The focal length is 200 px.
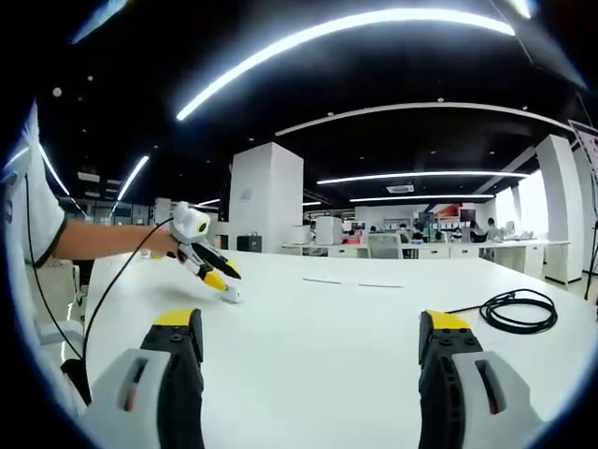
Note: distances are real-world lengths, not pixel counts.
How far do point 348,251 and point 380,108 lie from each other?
7.019ft

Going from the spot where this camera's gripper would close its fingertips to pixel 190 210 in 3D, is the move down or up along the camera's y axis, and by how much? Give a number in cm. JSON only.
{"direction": "up", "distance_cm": 9.4}

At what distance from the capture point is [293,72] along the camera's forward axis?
1889 mm

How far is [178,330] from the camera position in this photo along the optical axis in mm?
75

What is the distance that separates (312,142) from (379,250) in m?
2.60

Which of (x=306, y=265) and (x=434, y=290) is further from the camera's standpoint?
(x=306, y=265)

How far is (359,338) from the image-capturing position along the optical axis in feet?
0.75

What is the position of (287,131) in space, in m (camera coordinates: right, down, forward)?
(-0.404, -1.733, 3.217)

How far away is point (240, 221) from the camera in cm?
353.8

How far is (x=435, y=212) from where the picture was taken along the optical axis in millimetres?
5301

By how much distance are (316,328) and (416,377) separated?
0.16 m

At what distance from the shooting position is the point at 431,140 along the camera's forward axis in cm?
308.7

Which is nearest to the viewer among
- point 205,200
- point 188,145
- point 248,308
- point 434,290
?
point 248,308

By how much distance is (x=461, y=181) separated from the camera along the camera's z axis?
176.83 inches

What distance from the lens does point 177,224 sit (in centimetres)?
34.9

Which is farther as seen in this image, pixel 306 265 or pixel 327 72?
pixel 327 72

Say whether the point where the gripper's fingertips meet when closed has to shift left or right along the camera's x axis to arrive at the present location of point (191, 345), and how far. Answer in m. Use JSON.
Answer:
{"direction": "left", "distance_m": 0.068}

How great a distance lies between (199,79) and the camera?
5.569 ft

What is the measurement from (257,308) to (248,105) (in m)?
3.05

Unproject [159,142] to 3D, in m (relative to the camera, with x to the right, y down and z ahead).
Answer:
(-3.081, -1.754, 2.874)

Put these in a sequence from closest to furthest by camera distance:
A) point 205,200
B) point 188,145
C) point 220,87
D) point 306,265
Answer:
point 306,265
point 220,87
point 188,145
point 205,200

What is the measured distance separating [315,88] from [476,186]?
5812 millimetres

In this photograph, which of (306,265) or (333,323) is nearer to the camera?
(333,323)

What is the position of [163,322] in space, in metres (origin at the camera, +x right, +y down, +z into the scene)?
(-0.081, 0.052, 0.077)

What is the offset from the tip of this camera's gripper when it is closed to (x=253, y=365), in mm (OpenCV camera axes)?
(-70, 88, 37)

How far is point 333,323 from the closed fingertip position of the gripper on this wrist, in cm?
18.1

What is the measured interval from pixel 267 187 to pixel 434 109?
3107 mm
